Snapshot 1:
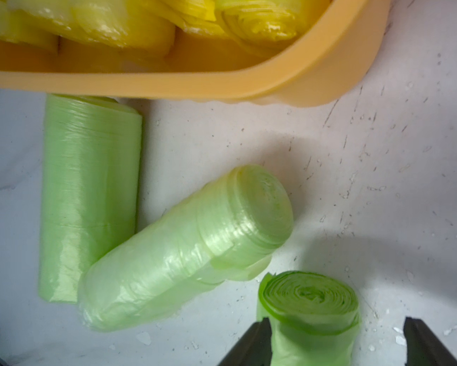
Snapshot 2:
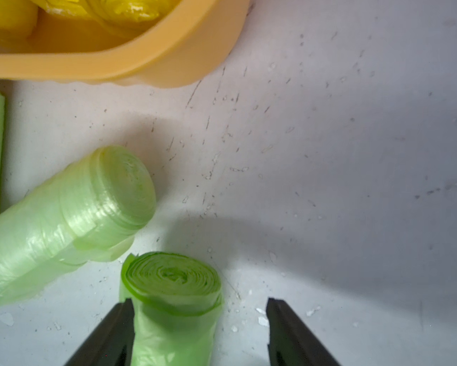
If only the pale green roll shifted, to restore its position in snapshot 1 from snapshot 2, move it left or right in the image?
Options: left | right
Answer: right
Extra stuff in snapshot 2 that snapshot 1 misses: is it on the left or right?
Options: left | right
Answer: right
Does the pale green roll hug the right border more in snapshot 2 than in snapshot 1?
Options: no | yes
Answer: no
